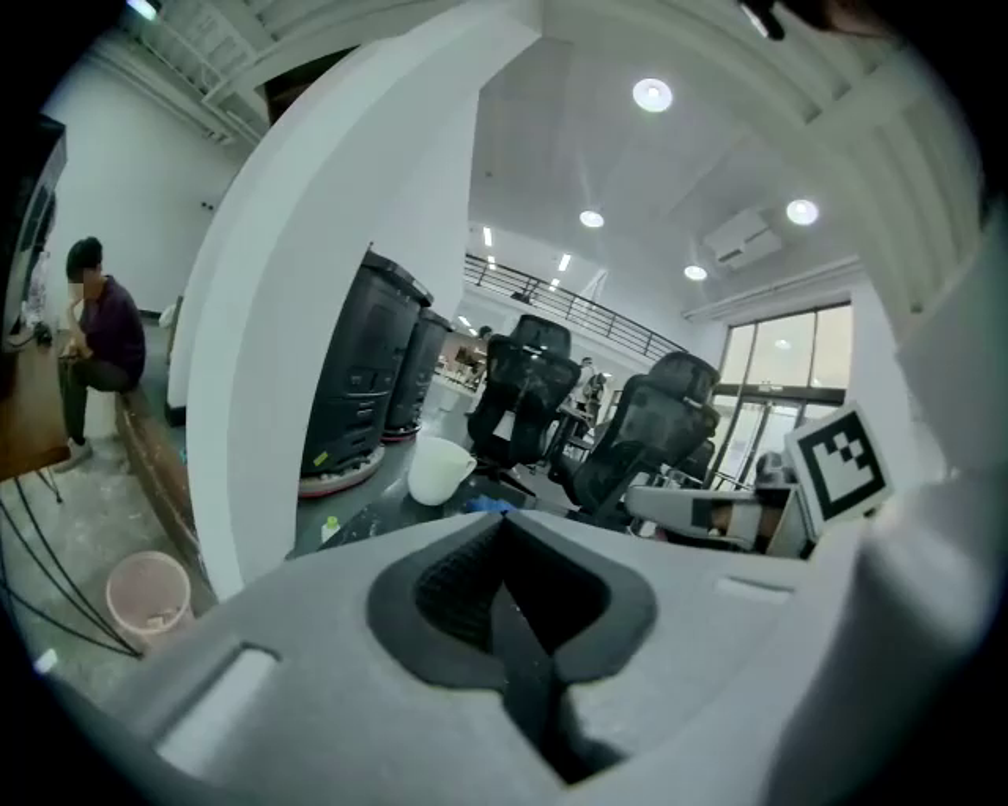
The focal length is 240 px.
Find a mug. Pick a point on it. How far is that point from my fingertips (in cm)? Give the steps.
Where the fingertips would meet: at (520, 508), depth ≈ 11.0 cm
Mug: at (438, 469), depth ≈ 30.6 cm
Forward = object depth - fingertip depth = 30.6 - 11.0 = 19.6 cm
Right of the fingertips ≈ -9.6 cm
Down from the fingertips ≈ 4.1 cm
Straight-line distance = sqrt(forward^2 + right^2 + down^2) = sqrt(19.6^2 + (-9.6)^2 + 4.1^2) = 22.2 cm
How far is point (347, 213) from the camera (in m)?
0.368
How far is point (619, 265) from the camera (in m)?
5.249
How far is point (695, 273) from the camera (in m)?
4.547
